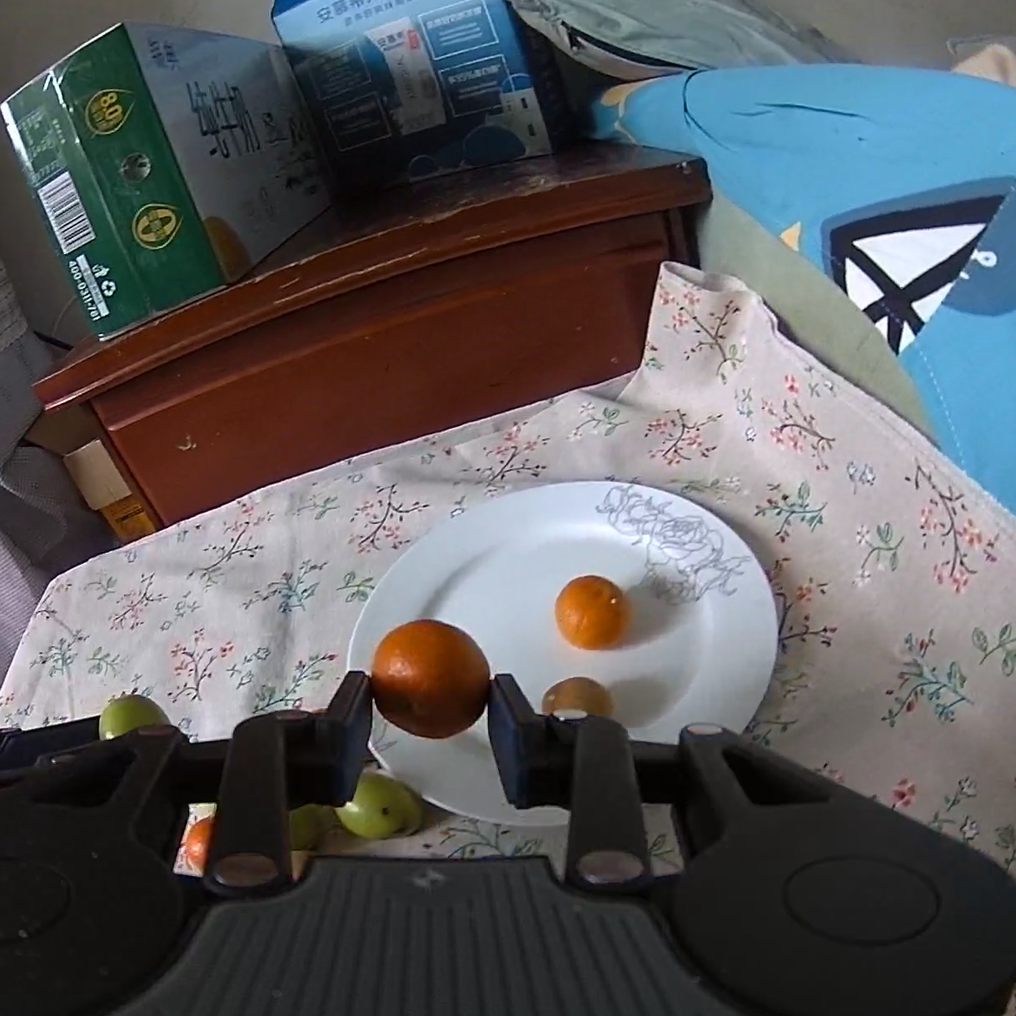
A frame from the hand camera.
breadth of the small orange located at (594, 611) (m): 0.034
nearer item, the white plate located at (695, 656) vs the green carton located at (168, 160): white plate
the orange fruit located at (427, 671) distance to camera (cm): 13.5
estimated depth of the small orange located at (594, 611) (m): 0.264
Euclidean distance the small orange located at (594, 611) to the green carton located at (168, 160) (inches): 13.8
